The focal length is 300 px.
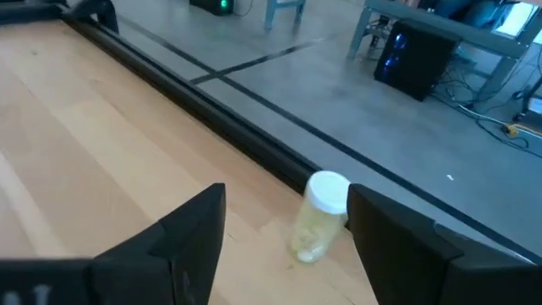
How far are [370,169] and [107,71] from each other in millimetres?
1473

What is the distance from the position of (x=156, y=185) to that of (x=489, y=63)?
10.835 ft

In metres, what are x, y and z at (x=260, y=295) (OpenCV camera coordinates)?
(-0.006, 0.084, 0.178)

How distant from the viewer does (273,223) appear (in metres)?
0.220

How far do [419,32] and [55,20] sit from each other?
8.334ft

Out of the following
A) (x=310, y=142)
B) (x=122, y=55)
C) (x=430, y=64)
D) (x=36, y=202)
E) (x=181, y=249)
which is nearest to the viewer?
(x=181, y=249)

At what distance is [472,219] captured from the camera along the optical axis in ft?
4.858

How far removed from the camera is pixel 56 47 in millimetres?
362

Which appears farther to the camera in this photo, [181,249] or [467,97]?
[467,97]

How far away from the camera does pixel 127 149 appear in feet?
0.821

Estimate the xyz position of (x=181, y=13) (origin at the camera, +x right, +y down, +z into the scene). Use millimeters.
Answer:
(-903, -1399, 2955)

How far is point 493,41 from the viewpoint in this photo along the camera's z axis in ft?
7.435

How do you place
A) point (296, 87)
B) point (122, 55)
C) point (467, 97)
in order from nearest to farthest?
point (122, 55), point (296, 87), point (467, 97)

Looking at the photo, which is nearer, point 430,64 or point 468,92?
point 430,64

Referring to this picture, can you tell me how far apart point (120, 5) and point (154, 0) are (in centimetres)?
39.1

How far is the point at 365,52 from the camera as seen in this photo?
3041 mm

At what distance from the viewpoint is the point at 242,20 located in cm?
305.4

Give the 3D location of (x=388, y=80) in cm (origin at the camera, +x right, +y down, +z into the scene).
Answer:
(102.9, -63.2, 264.4)

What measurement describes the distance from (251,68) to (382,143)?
111.0 cm

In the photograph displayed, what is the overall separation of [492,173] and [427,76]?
0.963 m

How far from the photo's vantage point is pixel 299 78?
2290 millimetres

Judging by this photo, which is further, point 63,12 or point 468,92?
point 468,92

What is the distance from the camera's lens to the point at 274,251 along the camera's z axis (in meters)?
0.203
